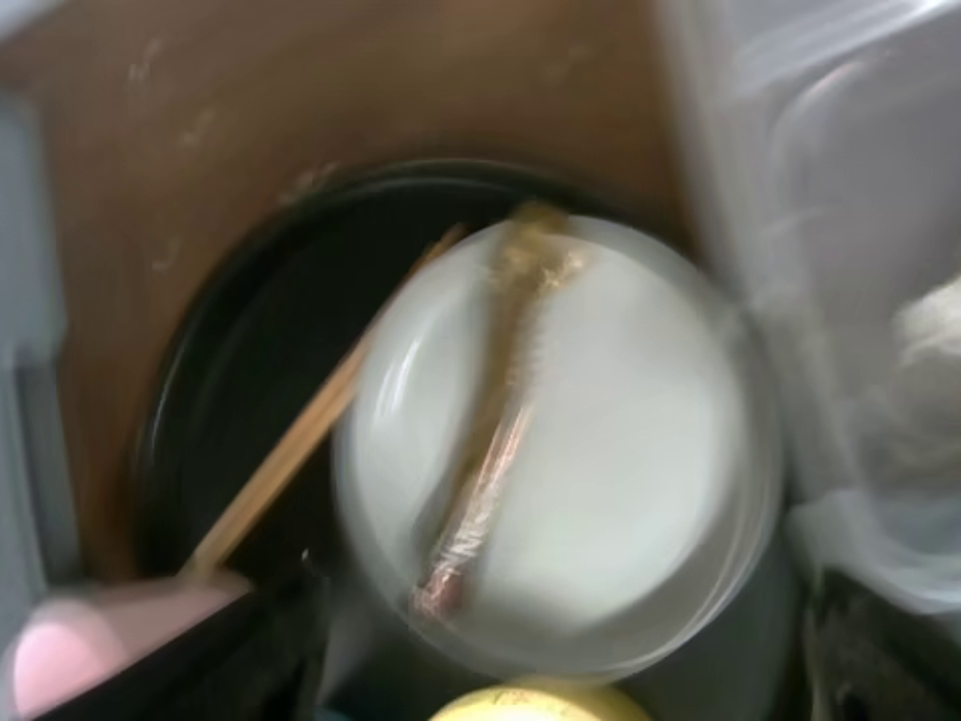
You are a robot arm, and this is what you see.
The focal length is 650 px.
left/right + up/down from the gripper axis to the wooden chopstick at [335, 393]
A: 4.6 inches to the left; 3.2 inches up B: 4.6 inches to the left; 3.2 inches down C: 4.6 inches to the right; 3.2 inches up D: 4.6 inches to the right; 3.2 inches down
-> B
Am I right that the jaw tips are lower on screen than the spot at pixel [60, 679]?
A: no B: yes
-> A
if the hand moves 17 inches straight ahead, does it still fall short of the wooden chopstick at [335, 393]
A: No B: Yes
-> A
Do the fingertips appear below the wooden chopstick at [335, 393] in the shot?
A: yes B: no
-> A
